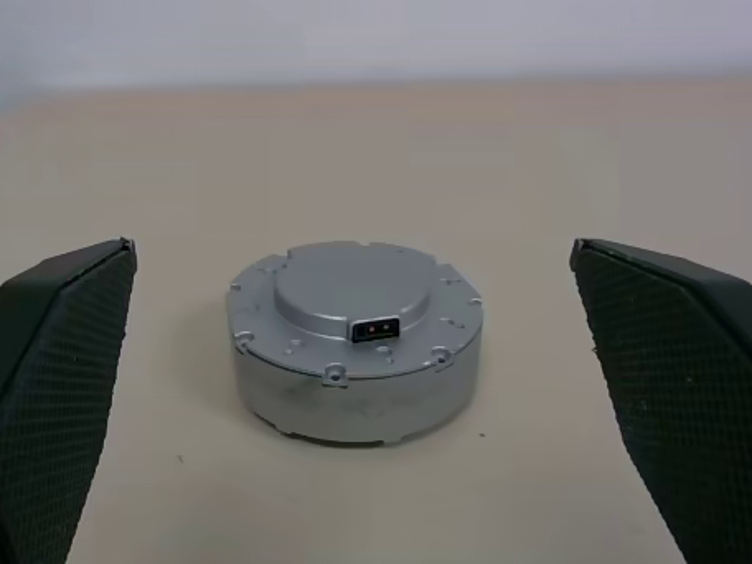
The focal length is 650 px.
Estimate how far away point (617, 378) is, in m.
0.091
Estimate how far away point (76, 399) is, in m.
0.076
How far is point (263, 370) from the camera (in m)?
0.206
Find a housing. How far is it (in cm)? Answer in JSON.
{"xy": [353, 365], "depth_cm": 19.8}
